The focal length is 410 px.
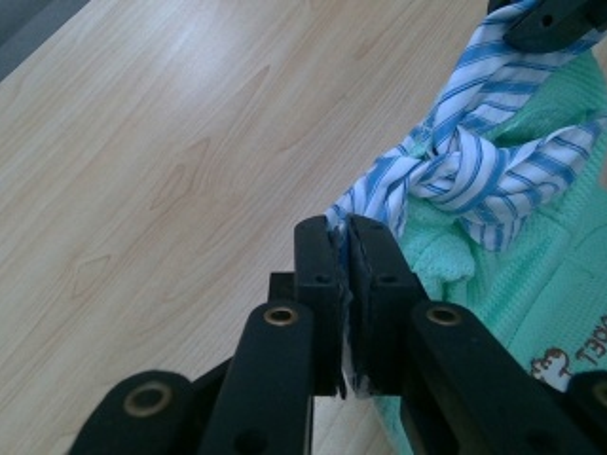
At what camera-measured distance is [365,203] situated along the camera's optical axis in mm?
97

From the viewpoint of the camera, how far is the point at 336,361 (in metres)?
0.078

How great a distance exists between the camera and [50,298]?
0.238 m

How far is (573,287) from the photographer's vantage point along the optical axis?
20.5cm

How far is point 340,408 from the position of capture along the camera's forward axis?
0.200 metres

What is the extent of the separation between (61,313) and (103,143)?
0.387ft

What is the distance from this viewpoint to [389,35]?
29.3cm

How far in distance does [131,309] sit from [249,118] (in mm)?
142

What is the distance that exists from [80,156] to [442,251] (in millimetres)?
257

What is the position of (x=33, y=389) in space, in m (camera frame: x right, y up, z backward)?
(-0.147, -0.088, -0.218)

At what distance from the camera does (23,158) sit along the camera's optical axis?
11.08 inches

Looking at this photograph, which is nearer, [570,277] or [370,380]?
[370,380]

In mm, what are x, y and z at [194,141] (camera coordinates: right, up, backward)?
(-73, 58, -273)

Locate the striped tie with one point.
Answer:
(463, 175)

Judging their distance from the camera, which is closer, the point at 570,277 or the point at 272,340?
the point at 272,340

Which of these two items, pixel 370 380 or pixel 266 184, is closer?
pixel 370 380

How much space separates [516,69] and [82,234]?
0.246 m

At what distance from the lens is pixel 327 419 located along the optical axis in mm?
199
